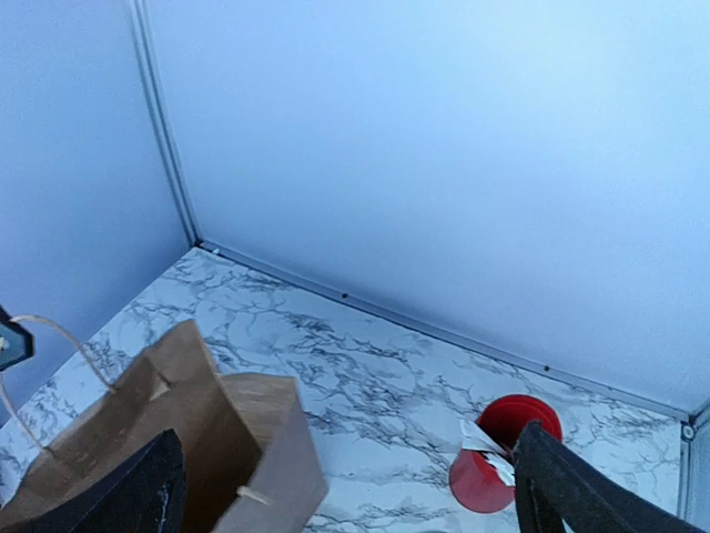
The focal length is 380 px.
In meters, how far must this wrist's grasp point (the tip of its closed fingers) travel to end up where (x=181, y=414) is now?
0.184

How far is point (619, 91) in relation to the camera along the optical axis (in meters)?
0.323

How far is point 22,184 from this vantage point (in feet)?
1.652

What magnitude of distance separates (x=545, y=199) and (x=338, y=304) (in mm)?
424

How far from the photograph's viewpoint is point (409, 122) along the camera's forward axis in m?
0.491

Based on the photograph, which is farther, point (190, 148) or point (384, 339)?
point (190, 148)

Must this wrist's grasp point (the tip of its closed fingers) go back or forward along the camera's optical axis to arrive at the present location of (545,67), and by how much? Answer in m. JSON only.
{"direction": "forward", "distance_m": 0.263}

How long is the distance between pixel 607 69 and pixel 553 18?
8.2 centimetres

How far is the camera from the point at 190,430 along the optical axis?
9.32 inches

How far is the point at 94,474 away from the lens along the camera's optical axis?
0.569 feet

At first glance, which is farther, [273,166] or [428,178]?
[273,166]

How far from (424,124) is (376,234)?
0.215 metres

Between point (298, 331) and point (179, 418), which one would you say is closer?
point (179, 418)

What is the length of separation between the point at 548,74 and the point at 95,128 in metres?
0.769

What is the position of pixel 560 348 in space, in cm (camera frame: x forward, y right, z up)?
(56.8, 36.4, -14.3)

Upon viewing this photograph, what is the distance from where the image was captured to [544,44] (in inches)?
13.47

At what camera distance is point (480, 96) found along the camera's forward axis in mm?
419

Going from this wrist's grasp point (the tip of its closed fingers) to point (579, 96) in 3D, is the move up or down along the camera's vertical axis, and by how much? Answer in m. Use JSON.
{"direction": "up", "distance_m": 0.243}

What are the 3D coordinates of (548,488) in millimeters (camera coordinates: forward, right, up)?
(73, 50, -55)

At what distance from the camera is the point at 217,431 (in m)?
0.259

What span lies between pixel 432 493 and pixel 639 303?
1.321 ft

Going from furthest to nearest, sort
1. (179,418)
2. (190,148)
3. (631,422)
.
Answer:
1. (190,148)
2. (631,422)
3. (179,418)

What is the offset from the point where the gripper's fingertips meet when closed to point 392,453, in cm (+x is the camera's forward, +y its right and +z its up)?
(40.4, 6.5, -21.9)

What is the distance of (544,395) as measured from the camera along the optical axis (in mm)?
545

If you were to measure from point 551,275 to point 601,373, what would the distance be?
9.10 inches

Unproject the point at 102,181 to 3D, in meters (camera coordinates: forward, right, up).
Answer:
(0.664, -0.497, 0.167)

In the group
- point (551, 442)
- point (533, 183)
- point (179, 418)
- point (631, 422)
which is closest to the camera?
point (551, 442)
